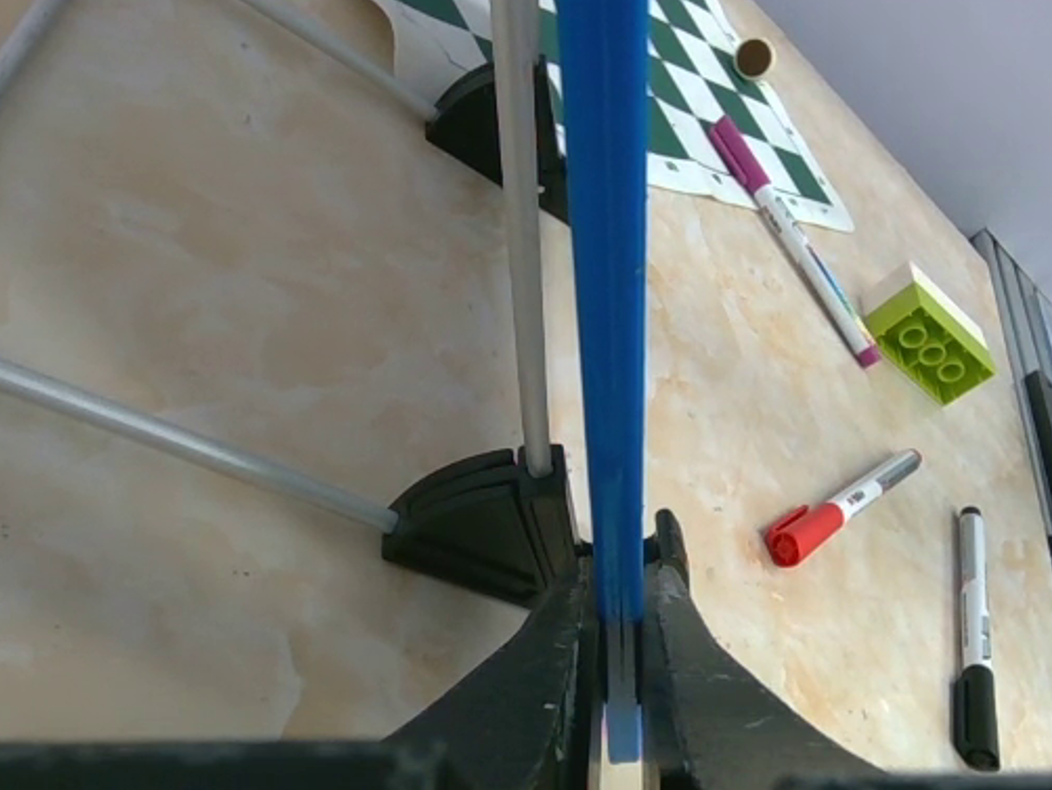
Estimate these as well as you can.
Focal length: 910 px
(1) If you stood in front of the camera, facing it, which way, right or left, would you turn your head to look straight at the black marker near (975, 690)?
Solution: left
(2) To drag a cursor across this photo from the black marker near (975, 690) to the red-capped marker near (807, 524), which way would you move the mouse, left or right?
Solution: left
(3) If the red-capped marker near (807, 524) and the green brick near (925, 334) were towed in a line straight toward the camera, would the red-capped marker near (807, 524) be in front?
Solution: yes
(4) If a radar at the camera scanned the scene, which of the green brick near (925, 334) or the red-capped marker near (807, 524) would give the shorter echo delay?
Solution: the red-capped marker
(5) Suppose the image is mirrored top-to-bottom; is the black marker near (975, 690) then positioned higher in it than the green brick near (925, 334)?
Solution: yes
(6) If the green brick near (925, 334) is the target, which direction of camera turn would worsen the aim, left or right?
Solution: left
